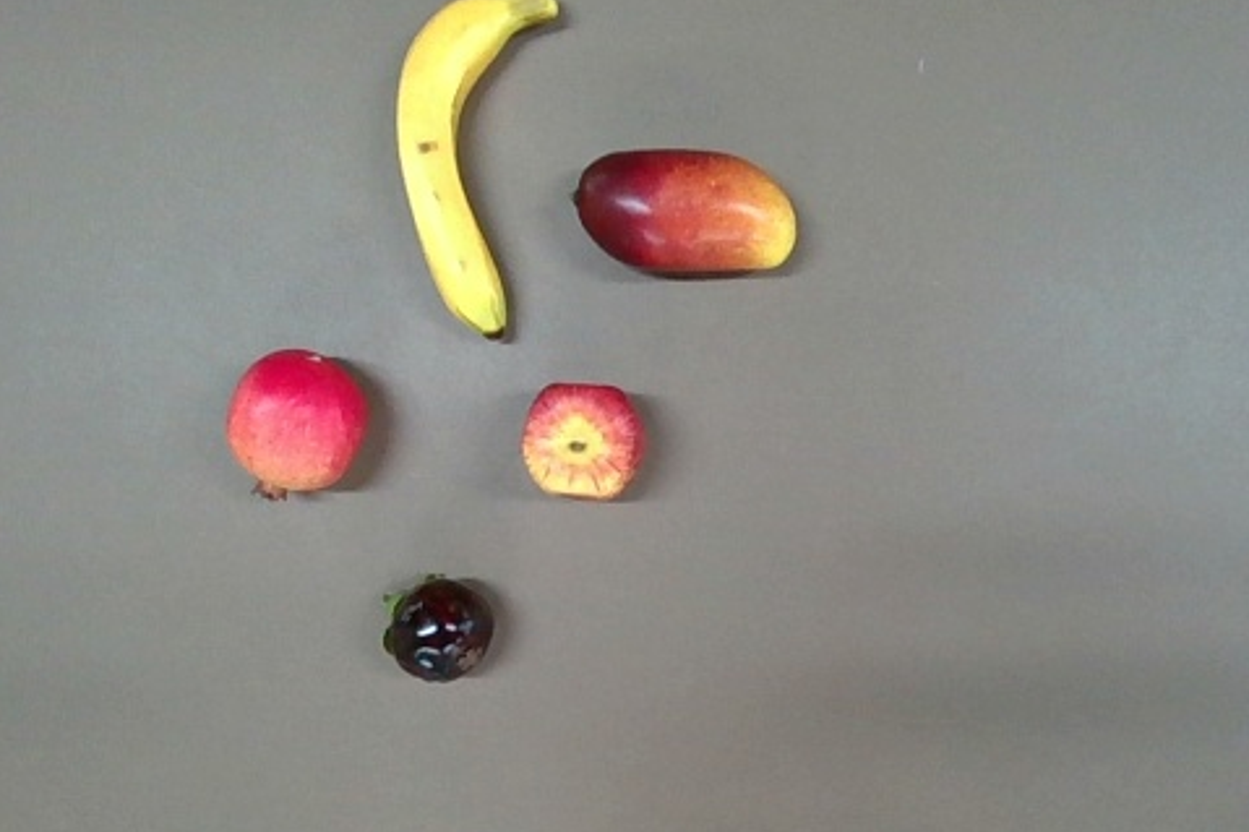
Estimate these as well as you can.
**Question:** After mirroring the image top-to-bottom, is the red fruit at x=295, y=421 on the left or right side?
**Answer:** left

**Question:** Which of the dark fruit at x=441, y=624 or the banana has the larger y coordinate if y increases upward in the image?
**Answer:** the banana

